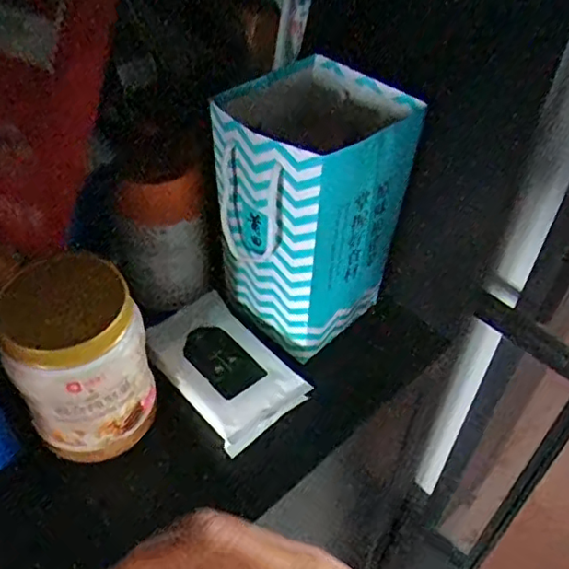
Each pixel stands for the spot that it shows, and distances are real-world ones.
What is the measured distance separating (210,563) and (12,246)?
12.93 inches

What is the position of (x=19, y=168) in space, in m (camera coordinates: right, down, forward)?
(-0.195, -0.085, 0.458)

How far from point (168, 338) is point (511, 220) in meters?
0.336

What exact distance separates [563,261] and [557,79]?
32.4 centimetres

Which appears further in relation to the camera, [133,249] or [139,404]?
[133,249]

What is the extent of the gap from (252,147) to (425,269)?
0.278 metres

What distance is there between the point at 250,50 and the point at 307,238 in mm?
190

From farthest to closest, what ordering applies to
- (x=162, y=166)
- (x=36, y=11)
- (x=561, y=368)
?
(x=561, y=368) > (x=162, y=166) > (x=36, y=11)

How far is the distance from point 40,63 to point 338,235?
9.78 inches

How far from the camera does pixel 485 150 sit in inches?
19.85

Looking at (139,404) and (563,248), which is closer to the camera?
(139,404)

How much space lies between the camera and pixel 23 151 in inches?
17.89

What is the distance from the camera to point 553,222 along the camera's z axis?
1.863ft

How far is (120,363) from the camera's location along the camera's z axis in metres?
0.452

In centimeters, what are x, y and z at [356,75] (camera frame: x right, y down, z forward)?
(5.8, -16.8, 50.0)

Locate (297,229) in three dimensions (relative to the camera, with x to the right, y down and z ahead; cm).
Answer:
(1.0, -4.2, 47.7)

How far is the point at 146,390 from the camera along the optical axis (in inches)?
20.11

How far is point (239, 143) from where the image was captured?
1.489ft

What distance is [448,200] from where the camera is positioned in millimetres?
588

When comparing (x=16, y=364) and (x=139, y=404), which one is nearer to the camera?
(x=16, y=364)

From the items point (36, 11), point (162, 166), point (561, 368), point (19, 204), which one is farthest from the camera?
point (561, 368)

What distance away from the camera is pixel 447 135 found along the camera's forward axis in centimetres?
52.3

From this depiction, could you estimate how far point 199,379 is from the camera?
0.543m
